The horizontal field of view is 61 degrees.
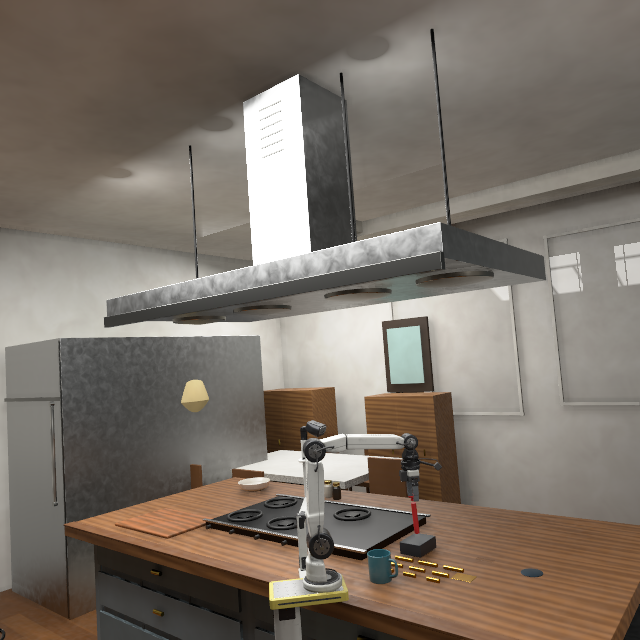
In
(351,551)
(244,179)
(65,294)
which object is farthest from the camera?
(65,294)

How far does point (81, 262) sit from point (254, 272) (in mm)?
3858

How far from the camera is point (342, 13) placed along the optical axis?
224.5 cm

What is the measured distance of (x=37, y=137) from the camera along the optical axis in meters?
3.195

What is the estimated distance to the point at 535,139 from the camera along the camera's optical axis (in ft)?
12.375

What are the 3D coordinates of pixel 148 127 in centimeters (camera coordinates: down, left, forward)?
(-111.4, 99.3, 316.6)

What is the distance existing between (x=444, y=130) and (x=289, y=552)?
8.734 feet

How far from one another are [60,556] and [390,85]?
4.044 m

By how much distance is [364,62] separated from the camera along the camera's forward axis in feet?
8.630

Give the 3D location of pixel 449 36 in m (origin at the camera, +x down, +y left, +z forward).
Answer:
(-1.276, -0.583, 2.463)

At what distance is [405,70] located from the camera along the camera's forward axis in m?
2.731

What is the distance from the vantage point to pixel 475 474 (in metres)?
5.901

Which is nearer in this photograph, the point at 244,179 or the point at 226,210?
the point at 244,179

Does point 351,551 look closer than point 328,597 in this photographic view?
No

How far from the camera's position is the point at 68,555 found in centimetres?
409.5

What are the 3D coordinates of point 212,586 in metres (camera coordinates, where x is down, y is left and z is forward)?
(1.215, 0.490, 2.494)

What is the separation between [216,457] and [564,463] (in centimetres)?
338.0

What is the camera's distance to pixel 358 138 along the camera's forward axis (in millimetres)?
3540

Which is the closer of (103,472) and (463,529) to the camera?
(463,529)

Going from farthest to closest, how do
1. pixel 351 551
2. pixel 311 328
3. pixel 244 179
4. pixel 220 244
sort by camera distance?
1. pixel 311 328
2. pixel 220 244
3. pixel 244 179
4. pixel 351 551

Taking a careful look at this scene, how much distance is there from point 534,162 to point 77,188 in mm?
3496

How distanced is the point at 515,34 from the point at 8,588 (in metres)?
5.583

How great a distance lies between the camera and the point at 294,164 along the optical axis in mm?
2701
